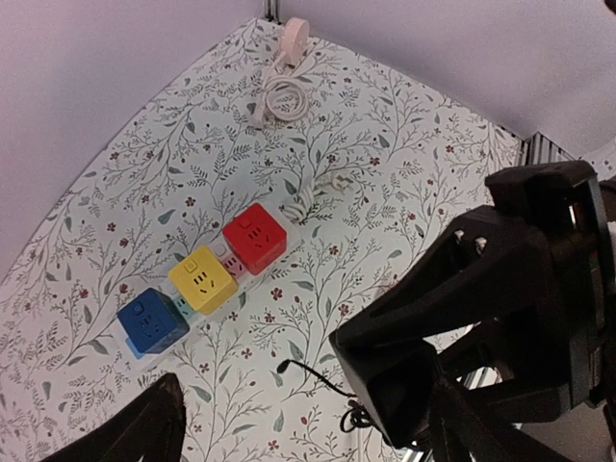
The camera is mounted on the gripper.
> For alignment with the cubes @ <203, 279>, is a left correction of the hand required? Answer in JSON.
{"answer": true}
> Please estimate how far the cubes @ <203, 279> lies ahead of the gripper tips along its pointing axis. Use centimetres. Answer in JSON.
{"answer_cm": 24.2}
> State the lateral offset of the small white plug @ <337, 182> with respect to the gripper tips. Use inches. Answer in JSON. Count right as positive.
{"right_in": 1.9}
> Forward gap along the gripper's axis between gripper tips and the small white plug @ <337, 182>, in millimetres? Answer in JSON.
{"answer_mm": 439}
